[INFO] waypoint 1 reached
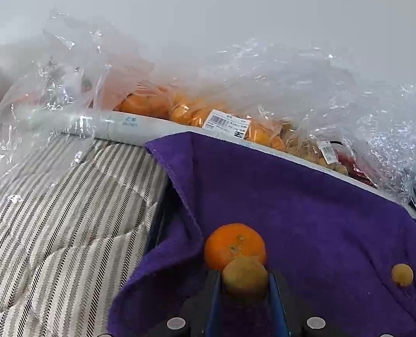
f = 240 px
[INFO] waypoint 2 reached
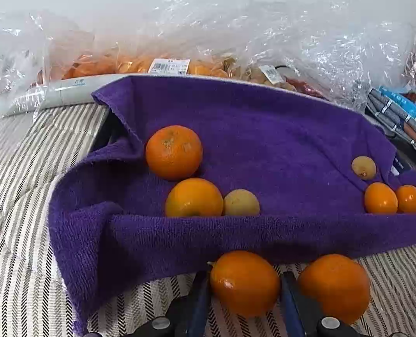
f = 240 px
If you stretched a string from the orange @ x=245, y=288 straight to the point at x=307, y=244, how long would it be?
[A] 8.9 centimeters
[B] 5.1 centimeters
[B]

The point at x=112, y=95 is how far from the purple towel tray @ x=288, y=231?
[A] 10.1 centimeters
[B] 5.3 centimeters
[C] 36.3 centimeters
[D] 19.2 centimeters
[D]

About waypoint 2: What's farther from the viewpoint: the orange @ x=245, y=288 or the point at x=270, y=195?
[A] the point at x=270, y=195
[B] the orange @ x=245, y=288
[A]

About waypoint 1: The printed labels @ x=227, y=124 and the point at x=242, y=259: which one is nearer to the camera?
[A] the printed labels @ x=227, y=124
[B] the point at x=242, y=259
[B]

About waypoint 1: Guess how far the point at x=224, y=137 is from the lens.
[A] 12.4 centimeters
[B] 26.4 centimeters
[B]

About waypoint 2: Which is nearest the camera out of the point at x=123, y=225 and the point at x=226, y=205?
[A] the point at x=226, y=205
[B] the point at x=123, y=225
[B]

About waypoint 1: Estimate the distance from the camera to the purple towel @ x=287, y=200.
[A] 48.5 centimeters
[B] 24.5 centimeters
[B]

